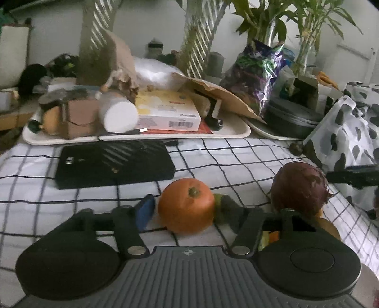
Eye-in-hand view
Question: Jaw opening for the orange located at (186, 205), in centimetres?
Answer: roughly 4.8 centimeters

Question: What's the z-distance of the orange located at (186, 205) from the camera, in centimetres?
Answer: roughly 13.2 centimeters

